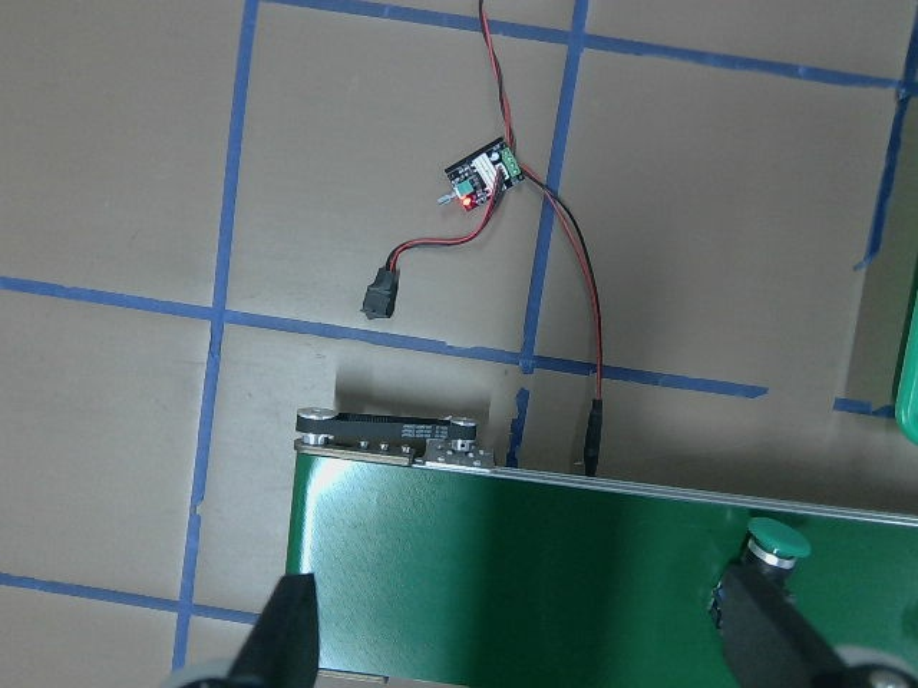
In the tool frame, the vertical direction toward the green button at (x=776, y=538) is down.
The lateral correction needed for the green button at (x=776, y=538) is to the right.
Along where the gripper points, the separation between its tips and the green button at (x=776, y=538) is 25.4 centimeters.
